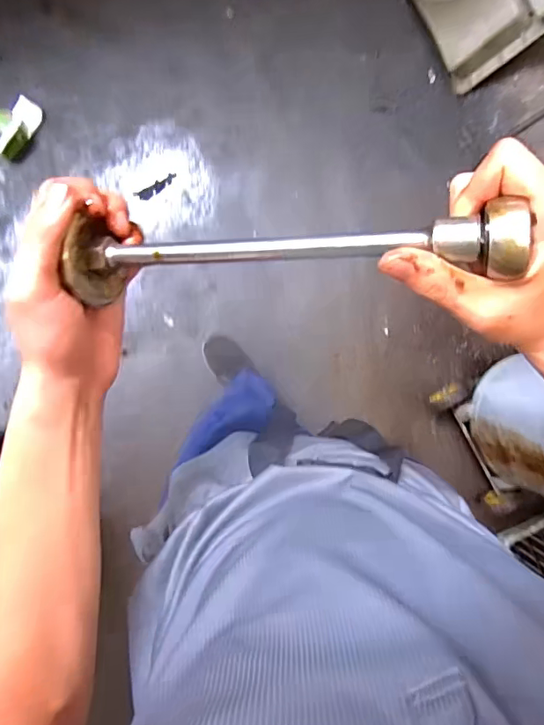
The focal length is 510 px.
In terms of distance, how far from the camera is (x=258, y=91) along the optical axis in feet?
4.683

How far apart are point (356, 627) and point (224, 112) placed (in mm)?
1438

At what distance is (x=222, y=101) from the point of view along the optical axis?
1.432 m

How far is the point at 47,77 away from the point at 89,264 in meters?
1.436

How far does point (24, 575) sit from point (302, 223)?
1.274 metres

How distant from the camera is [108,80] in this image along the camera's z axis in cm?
143.4

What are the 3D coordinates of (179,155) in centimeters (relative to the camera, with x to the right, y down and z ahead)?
(-25.9, -58.0, 142.4)

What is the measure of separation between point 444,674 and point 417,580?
0.074m

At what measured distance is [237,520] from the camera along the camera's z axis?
1.429 ft

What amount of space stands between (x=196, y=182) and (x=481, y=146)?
0.858 meters

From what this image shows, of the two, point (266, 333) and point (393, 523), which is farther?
point (266, 333)

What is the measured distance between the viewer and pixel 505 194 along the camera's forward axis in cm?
24.9

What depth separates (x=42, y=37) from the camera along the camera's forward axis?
148.5 centimetres

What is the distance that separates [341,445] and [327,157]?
3.690ft

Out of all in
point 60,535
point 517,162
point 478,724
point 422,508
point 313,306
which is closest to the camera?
point 478,724

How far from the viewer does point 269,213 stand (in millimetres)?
1460

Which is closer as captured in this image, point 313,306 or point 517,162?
point 517,162

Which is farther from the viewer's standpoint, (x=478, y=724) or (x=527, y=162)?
(x=527, y=162)

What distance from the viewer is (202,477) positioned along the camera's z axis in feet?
1.781

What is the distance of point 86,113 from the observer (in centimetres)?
141.3

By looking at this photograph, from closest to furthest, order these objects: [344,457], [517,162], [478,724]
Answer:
[478,724] < [517,162] < [344,457]

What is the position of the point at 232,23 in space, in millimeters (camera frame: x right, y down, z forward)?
(-112, -979, 1449)

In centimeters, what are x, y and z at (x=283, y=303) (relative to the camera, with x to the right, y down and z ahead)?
(3.1, -16.0, 138.6)
